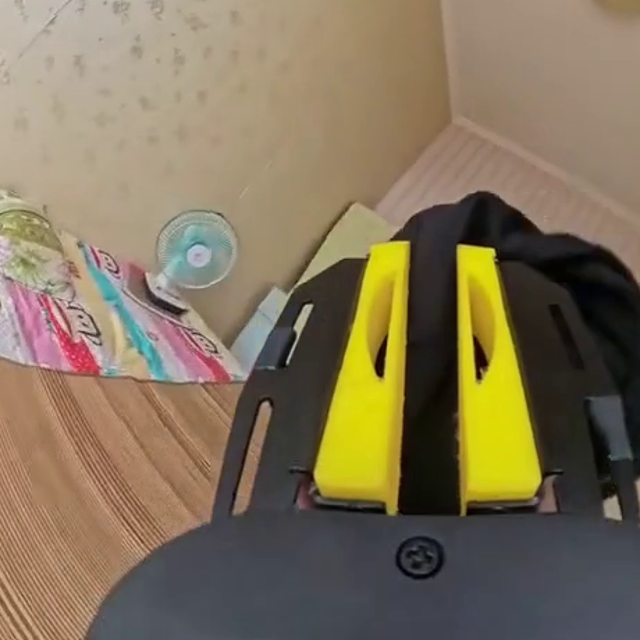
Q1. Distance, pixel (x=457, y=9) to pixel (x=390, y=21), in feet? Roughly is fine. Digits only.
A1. 2

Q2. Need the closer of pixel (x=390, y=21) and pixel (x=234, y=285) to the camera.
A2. pixel (x=390, y=21)

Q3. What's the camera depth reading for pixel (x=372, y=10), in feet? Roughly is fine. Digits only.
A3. 6

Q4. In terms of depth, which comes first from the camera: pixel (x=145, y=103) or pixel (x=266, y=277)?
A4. pixel (x=145, y=103)

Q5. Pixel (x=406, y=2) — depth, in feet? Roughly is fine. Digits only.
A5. 6

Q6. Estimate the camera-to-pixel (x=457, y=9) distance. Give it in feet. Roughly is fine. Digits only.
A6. 6

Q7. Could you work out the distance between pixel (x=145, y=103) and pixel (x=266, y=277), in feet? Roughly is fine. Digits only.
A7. 5

